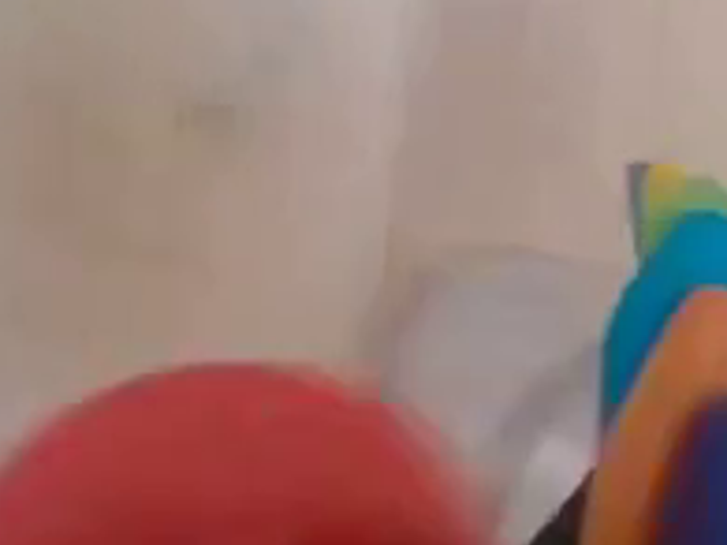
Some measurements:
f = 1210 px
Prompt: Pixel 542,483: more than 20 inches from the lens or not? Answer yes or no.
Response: no

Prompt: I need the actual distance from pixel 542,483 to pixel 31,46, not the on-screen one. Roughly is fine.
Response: 6 inches

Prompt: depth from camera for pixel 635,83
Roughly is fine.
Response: 11 inches

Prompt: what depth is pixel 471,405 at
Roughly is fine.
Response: 12 inches

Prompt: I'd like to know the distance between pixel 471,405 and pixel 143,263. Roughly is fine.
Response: 3 inches

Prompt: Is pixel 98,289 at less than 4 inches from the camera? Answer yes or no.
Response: no

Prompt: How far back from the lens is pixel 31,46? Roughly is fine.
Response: 10 inches

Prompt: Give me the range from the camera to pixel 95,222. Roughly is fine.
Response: 11 inches

